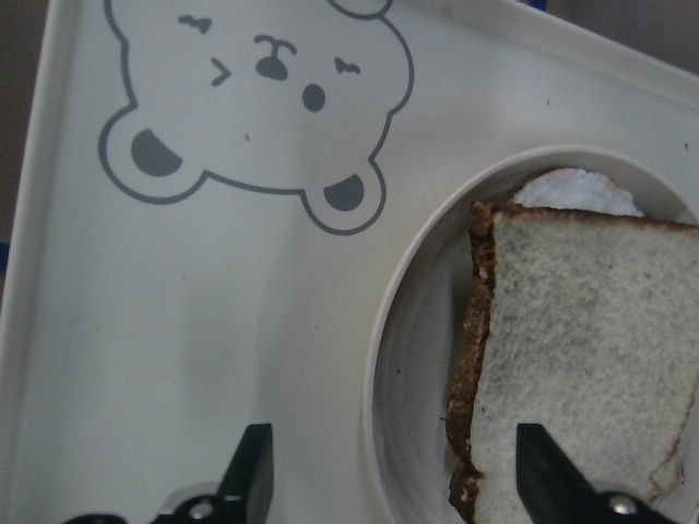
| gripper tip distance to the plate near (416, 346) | 5.7 cm |
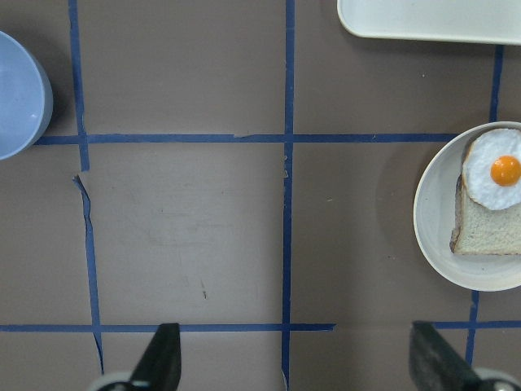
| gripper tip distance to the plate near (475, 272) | 39.4 cm |
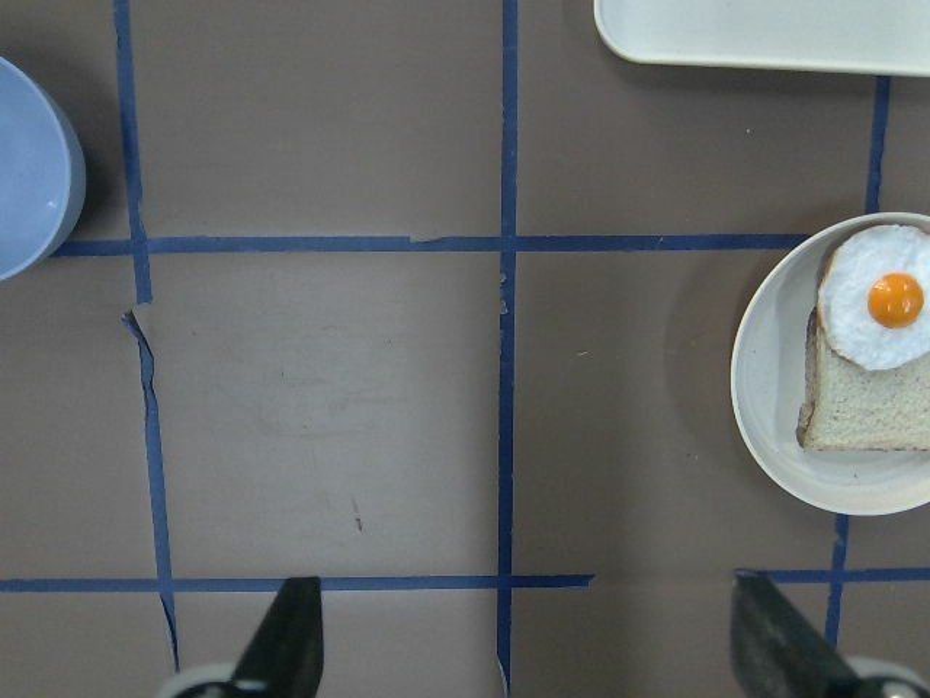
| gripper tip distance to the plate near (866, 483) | 40.3 cm |
